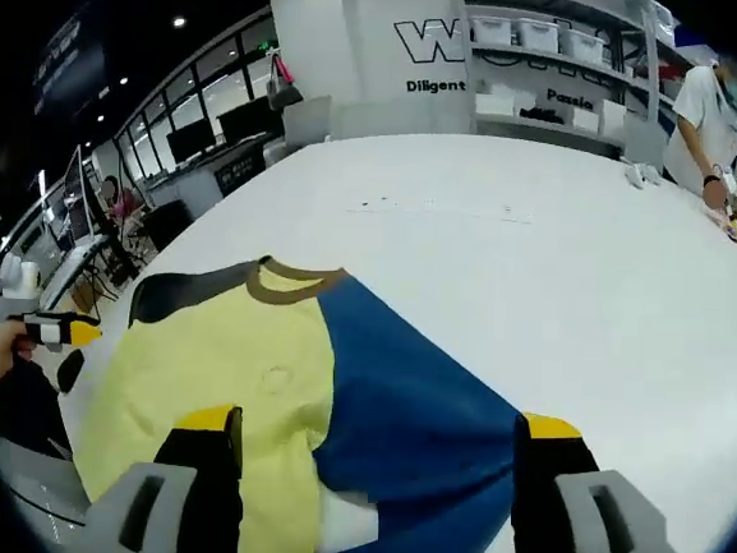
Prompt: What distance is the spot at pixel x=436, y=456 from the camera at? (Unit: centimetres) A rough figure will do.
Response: It's 14 centimetres away.

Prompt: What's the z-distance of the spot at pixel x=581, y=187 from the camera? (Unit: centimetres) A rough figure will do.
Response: 42 centimetres, roughly.

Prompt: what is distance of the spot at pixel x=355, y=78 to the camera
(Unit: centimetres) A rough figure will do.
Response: Its depth is about 191 centimetres.

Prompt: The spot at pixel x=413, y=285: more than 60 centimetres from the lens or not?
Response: nope

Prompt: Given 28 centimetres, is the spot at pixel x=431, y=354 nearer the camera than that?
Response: yep

